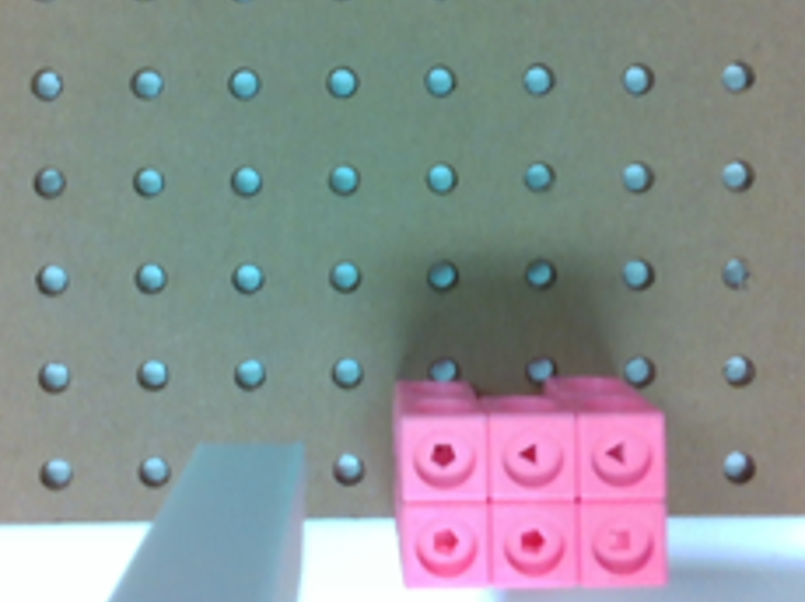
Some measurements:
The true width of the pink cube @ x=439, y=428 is 0.8 in.
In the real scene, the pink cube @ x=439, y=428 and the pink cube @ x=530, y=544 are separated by 1.4 in, point to point.
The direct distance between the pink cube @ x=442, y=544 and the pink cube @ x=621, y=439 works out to 1.9 in.
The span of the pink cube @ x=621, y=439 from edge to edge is 0.7 in.
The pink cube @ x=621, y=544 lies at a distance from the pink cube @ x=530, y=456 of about 1.1 in.
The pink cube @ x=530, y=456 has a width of 0.7 in.
